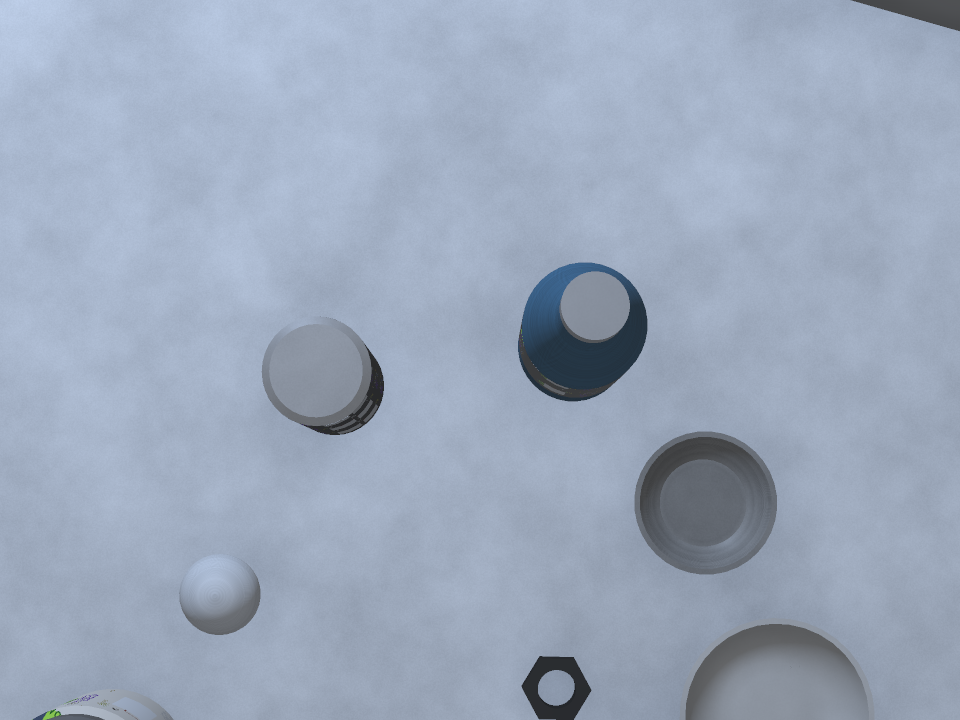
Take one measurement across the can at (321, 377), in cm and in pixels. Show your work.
Actual span: about 5.2 cm
Opposite edges: (301, 424), (346, 325)
Apparent span = sqrt((346 - 301)^2 + (424 - 325)^2) = 109 px
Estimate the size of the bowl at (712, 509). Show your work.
Actual span: about 7.6 cm
Opposite edges: (655, 452), (756, 553)
Apparent span = sqrt((756 - 655)^2 + (553 - 452)^2) = 143 px
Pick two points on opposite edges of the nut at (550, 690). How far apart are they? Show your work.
Actual span: about 3.1 cm
Opposite edges: (530, 701), (582, 674)
Apparent span = sqrt((582 - 530)^2 + (701 - 674)^2) = 59 px
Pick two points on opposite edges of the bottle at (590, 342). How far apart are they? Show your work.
Actual span: about 5.8 cm
Opposite edges: (535, 287), (622, 374)
Apparent span = sqrt((622 - 535)^2 + (374 - 287)^2) = 123 px
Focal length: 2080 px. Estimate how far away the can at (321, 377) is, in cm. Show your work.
Distance from the camera = focal length * actual span / apparent span = 2080 * 5.2 / 109 = 99.2 cm
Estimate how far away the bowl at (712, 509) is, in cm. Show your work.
Distance from the camera = focal length * actual span / apparent span = 2080 * 7.6 / 143 = 110.5 cm
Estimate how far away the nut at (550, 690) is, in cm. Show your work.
Distance from the camera = focal length * actual span / apparent span = 2080 * 3.1 / 59 = 109.3 cm
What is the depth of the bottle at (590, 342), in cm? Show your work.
Distance from the camera = focal length * actual span / apparent span = 2080 * 5.8 / 123 = 98.1 cm
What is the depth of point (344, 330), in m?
1.003
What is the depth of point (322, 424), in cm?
100.2
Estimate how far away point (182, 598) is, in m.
1.094
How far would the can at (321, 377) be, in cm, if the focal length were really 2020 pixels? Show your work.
Distance from the camera = focal length * actual span / apparent span = 2020 * 5.2 / 109 = 96.4 cm
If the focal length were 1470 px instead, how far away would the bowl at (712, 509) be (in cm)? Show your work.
Distance from the camera = focal length * actual span / apparent span = 1470 * 7.6 / 143 = 78.1 cm
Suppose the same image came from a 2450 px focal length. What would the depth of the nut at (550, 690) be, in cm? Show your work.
Distance from the camera = focal length * actual span / apparent span = 2450 * 3.1 / 59 = 128.7 cm
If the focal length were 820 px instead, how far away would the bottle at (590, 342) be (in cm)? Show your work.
Distance from the camera = focal length * actual span / apparent span = 820 * 5.8 / 123 = 38.7 cm
